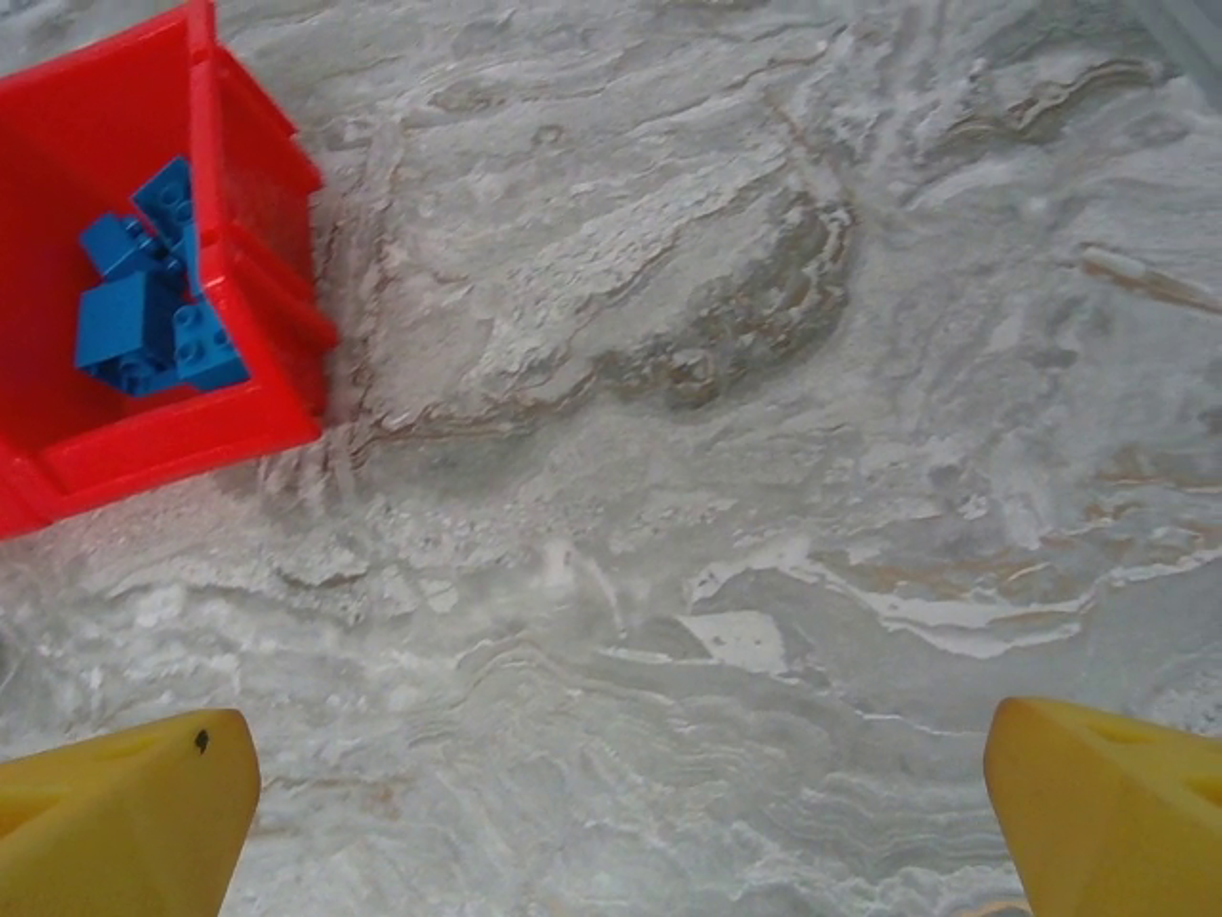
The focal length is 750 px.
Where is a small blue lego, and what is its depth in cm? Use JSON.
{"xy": [125, 323], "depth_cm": 30.8}
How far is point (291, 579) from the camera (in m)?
0.293
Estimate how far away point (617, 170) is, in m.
0.320
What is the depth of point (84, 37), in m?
0.440
